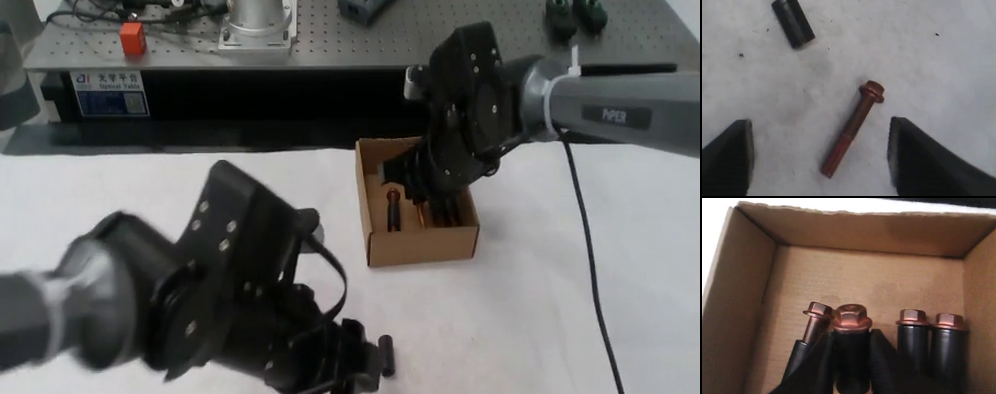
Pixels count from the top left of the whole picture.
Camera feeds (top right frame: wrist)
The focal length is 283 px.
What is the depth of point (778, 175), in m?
0.18
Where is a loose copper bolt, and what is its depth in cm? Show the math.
Location: (853, 128)
Endpoints: (820, 169), (878, 83)
Apparent size = √((878 − 820)² + (169 − 83)²) = 104 px
True size ≈ 7.3 cm
Distance = focal length × true size ÷ apparent size = 283 × 7.3 ÷ 104 = 19.9 cm
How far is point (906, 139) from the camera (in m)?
0.10
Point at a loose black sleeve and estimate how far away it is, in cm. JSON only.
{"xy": [793, 20], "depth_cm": 18.9}
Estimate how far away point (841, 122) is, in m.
0.21
